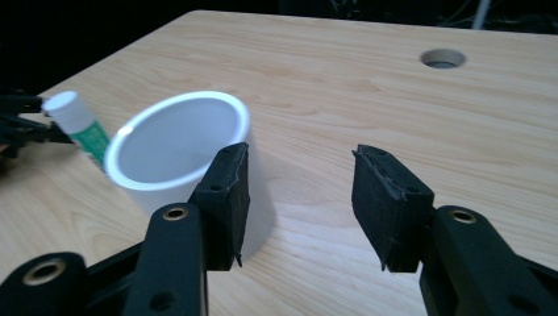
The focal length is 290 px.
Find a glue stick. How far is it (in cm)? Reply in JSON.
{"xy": [65, 107], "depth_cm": 21.9}
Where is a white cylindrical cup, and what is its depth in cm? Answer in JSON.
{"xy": [165, 145], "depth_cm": 20.1}
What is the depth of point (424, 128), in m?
0.267
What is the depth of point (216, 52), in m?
0.471
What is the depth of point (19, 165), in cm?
34.1
